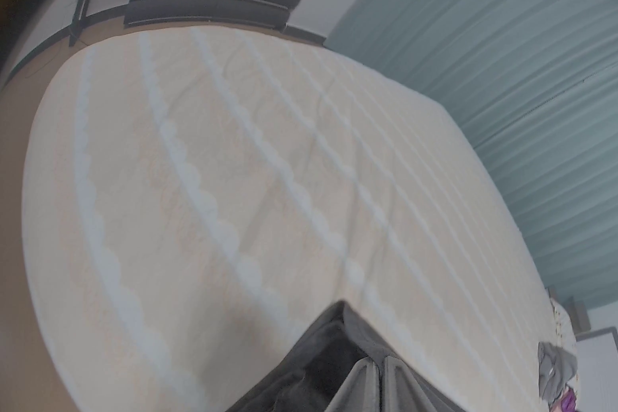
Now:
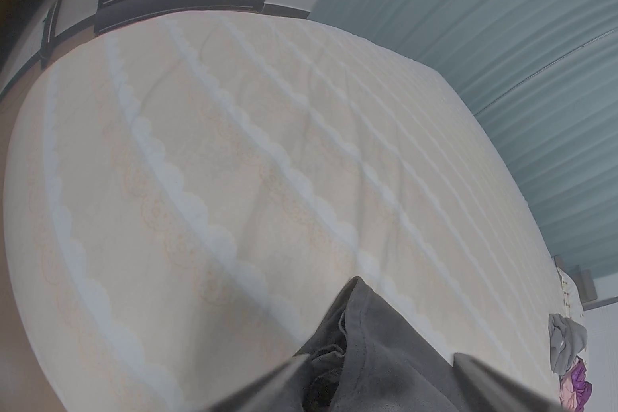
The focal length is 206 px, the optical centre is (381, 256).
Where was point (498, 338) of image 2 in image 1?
[481, 359]
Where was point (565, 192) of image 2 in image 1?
[559, 224]
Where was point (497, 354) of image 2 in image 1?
[479, 374]
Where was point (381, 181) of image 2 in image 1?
[374, 201]
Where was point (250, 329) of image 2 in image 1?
[241, 313]
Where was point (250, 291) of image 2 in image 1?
[246, 280]
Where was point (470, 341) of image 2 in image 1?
[450, 356]
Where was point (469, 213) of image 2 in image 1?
[457, 237]
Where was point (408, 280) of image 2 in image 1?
[391, 291]
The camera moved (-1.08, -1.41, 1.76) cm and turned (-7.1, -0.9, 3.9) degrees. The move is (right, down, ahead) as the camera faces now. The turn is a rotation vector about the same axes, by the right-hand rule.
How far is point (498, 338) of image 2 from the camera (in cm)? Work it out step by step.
Same point in image 1: (481, 359)
Lens distortion: too large to triangulate
Depth by eye: about 28.6 cm
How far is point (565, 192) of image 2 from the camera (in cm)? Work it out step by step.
Same point in image 1: (559, 224)
Lens distortion: too large to triangulate
Depth by eye: about 113.3 cm
